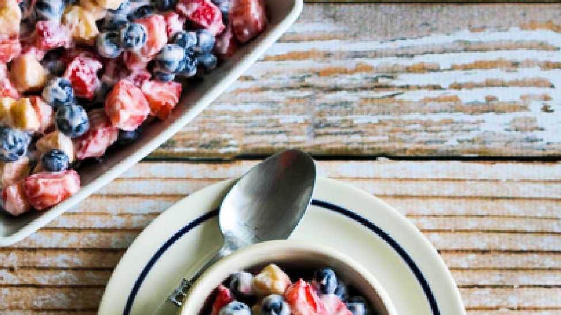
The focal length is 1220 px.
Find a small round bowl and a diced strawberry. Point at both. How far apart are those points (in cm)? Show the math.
Small round bowl: pixel (299, 261), depth ≈ 54.1 cm
Diced strawberry: pixel (50, 187), depth ≈ 54.5 cm
Offset across the image ≈ 11.6 cm
Depth offset = 54.5 - 54.1 = 0.4 cm
Total distance = √(offset across the image² + depth offset²) = √(11.6² + 0.4²) = 11.6 cm
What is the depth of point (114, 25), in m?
0.551
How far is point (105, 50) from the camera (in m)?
0.547
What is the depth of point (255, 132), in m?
0.635
